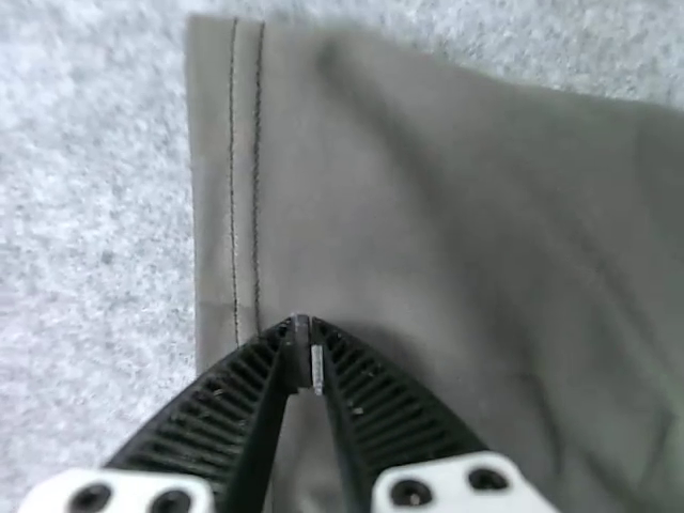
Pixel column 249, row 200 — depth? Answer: ~13.6 cm
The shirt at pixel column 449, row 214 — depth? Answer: ~13.9 cm
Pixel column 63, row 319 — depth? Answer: ~15.5 cm
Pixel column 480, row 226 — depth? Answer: ~14.0 cm
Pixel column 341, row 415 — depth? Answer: ~9.2 cm
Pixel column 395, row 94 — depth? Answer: ~13.3 cm
